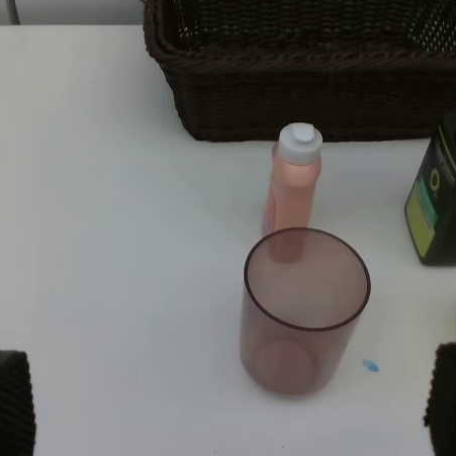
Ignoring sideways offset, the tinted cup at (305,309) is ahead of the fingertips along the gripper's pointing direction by 21.9 centimeters.
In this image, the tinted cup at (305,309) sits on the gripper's right.
